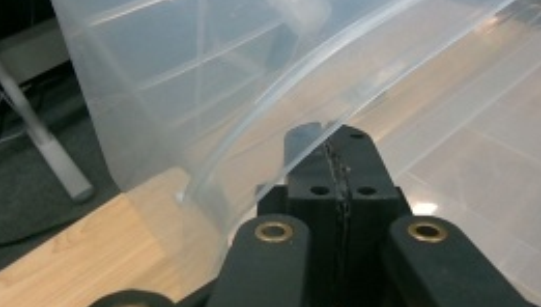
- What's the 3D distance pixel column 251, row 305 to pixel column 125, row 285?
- About 13.6 inches.
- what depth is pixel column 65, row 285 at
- About 15.0 inches.
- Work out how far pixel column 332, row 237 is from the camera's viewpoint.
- About 3.4 inches.
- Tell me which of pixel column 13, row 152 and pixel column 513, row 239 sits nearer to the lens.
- Pixel column 513, row 239.
